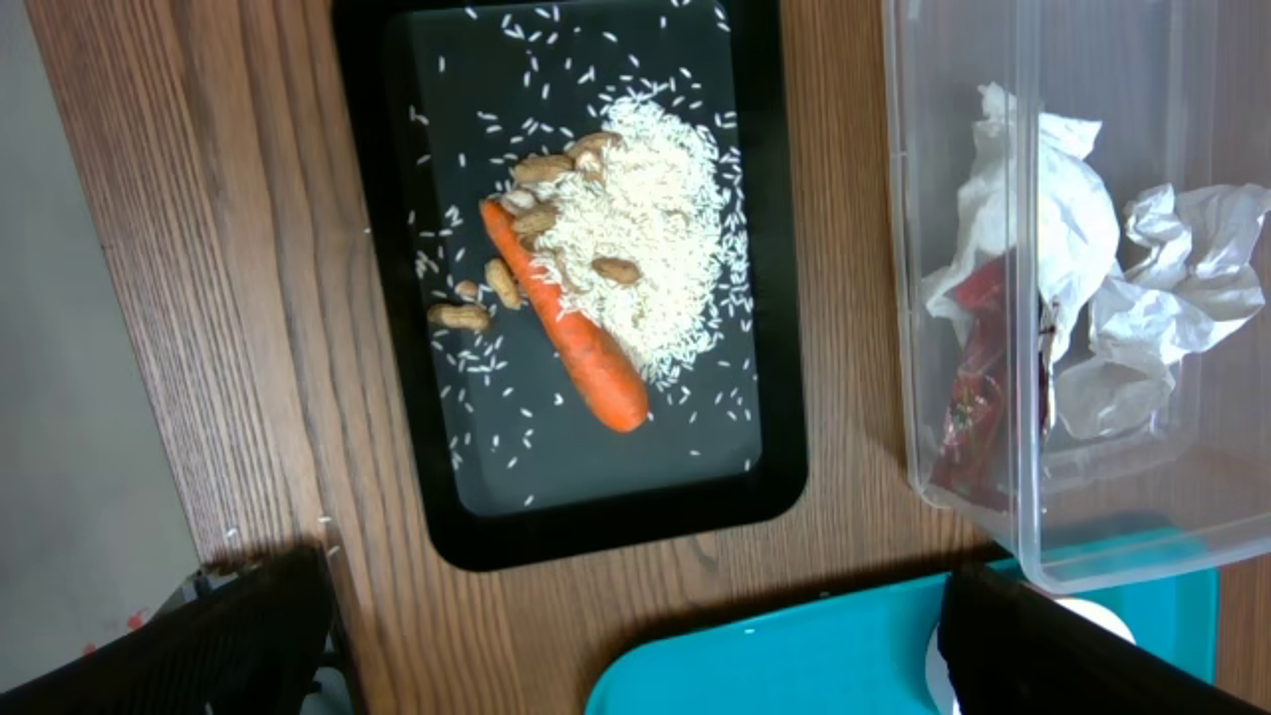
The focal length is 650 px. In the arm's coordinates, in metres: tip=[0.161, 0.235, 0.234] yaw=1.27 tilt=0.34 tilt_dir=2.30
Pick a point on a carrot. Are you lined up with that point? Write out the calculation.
Carrot: pixel (606, 380)
Where the gripper would land: (551, 349)
Gap right in the picture ~ 0.026 m
Gap up in the picture ~ -0.012 m
Picture right, in the arm's axes = (cos(yaw), sin(yaw)) = (cos(1.27), sin(1.27)) = (0.296, 0.955)
Picture up, in the arm's axes = (-sin(yaw), cos(yaw)) = (-0.955, 0.296)
Move = gap right * picture right + gap up * picture up = 0.026 * (0.296, 0.955) + (-0.012) * (-0.955, 0.296) = (0.019, 0.021) m
Target = tip + move = (0.161, 0.235) + (0.019, 0.021) = (0.180, 0.256) m
Length of the move = sqrt(0.019**2 + 0.021**2) = 0.028 m
Lined up (within 0.02 m)? 0.028 >= 0.02, so no
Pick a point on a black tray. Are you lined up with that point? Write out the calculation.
Black tray: pixel (598, 489)
Where the gripper would land: (551, 349)
Gap right in the picture ~ 0.025 m
Gap up in the picture ~ -0.077 m
Picture right, in the arm's axes = (cos(yaw), sin(yaw)) = (cos(1.27), sin(1.27)) = (0.296, 0.955)
Picture up, in the arm's axes = (-sin(yaw), cos(yaw)) = (-0.955, 0.296)
Move = gap right * picture right + gap up * picture up = 0.025 * (0.296, 0.955) + (-0.077) * (-0.955, 0.296) = (0.081, 0.001) m
Target = tip + move = (0.161, 0.235) + (0.081, 0.001) = (0.242, 0.236) m
Length of the move = sqrt(0.081**2 + 0.001**2) = 0.081 m
Lined up (within 0.02 m)? 0.081 >= 0.02, so no
